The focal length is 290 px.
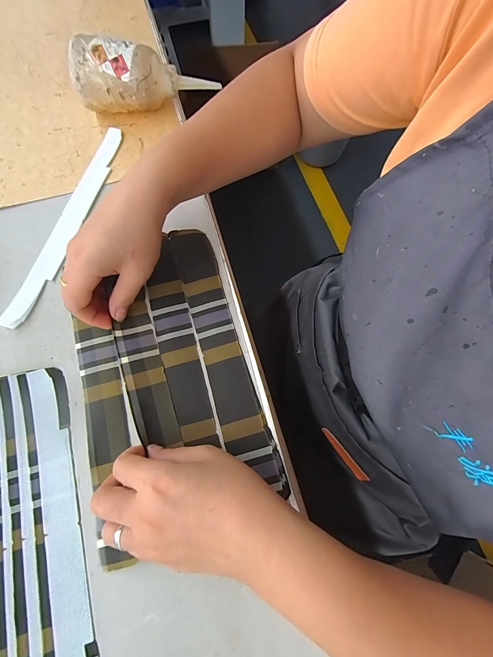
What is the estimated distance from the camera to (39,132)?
1.158 feet

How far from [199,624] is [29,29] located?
727mm

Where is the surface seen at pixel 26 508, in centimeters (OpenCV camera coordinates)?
(-17.5, 14.3, 22.4)

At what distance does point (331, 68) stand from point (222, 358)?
0.804 ft

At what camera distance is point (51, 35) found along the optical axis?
1.339ft

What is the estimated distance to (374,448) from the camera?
0.981ft

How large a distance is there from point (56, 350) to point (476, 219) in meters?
0.330

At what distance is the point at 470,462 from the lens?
0.172 metres

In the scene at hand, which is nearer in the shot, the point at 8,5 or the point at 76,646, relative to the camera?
the point at 76,646

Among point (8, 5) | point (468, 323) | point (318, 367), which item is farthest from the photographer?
point (8, 5)

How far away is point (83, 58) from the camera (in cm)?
30.4

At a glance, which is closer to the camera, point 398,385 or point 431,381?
point 431,381

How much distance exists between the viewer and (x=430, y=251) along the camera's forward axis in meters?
0.181

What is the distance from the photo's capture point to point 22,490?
22.7 cm

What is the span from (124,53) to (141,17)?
0.185 metres

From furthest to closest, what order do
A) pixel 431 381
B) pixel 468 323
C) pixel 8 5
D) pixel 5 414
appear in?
pixel 8 5
pixel 5 414
pixel 431 381
pixel 468 323

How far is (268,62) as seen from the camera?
267 millimetres

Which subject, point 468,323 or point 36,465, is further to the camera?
point 36,465

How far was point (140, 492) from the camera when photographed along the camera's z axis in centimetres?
17.7

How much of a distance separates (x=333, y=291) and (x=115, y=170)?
0.299 meters

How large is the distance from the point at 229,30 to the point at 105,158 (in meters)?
1.085

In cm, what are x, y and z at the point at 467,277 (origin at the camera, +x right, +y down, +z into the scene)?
(12.0, -2.8, 16.5)

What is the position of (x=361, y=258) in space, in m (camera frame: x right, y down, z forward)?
(0.087, -0.053, 0.227)
